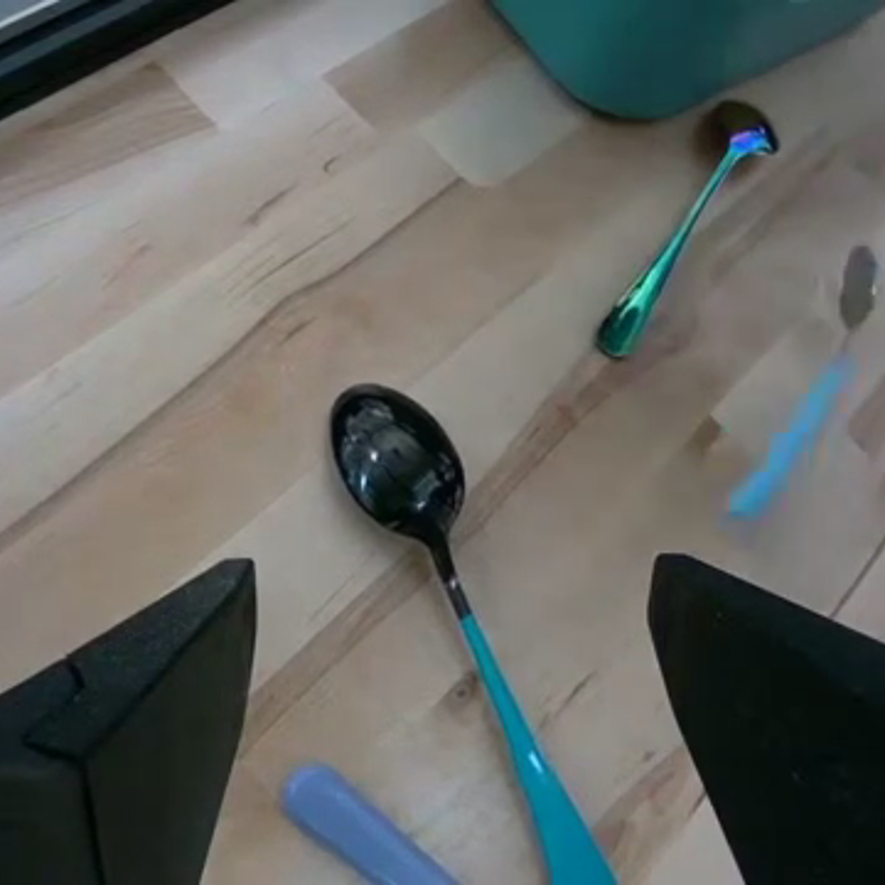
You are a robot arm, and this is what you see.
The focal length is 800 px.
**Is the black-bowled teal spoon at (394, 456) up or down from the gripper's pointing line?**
Down

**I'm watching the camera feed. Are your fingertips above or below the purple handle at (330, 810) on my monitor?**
Above

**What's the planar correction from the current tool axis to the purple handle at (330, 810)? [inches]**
1.0 in left, 5.1 in down

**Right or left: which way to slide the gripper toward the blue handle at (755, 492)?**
Right

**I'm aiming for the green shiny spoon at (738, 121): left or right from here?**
Right

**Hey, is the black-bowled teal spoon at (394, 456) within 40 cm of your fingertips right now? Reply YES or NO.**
YES

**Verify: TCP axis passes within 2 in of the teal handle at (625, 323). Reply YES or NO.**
NO

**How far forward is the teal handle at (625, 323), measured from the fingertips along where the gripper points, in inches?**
8.9 in

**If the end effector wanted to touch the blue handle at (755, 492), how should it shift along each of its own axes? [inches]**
5.4 in right, 2.7 in down, 7.8 in forward

